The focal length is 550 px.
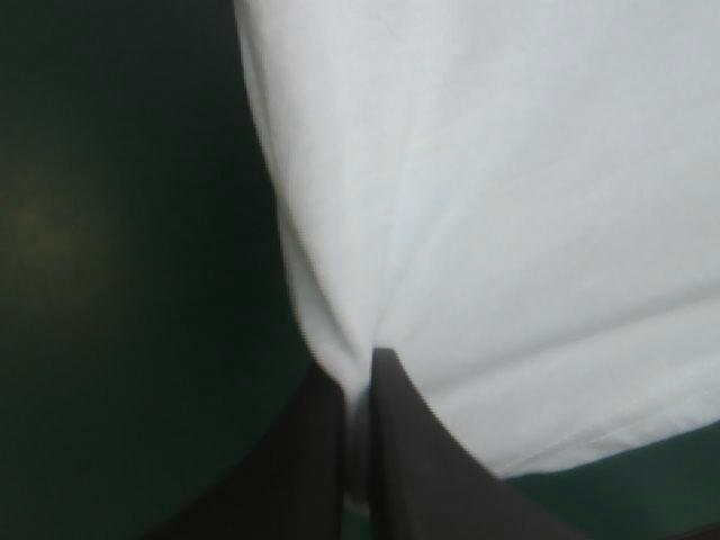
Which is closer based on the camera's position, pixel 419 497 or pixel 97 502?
pixel 419 497

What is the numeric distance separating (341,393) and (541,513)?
1.61 inches

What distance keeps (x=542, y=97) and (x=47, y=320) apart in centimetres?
19.4

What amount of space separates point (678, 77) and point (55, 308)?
241mm

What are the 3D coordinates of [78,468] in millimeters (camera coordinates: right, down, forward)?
(-108, 89, 220)

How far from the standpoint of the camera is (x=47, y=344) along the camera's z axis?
0.676ft

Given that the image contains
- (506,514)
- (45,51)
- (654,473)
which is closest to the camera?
(506,514)

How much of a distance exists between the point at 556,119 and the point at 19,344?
0.689 feet

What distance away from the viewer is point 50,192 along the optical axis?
0.629ft

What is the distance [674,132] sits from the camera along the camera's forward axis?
0.687 feet

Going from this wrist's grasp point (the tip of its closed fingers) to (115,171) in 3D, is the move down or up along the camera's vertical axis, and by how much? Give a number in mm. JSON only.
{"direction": "up", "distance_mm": 56}

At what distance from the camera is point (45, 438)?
0.215 metres

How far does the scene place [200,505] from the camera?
6.5 centimetres

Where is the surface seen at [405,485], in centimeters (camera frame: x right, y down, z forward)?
(0.6, 3.0, 6.9)

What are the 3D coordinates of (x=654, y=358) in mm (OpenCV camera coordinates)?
(120, 47, 226)

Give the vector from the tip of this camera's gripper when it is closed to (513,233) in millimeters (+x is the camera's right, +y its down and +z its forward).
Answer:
(55, -35, 81)

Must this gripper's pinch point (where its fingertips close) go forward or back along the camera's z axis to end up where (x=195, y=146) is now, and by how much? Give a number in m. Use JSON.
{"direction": "forward", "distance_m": 0.073}

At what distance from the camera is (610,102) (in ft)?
0.668

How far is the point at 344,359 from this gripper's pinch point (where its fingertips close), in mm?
15

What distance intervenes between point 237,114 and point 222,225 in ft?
0.131

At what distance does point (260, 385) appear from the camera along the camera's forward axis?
0.221 meters

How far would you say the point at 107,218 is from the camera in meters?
0.196

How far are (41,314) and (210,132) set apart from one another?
0.091 meters

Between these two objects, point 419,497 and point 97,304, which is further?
point 97,304

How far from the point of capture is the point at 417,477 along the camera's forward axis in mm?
71

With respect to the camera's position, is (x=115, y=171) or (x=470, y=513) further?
(x=115, y=171)

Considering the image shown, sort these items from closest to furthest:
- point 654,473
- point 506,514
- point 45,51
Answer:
point 506,514
point 45,51
point 654,473
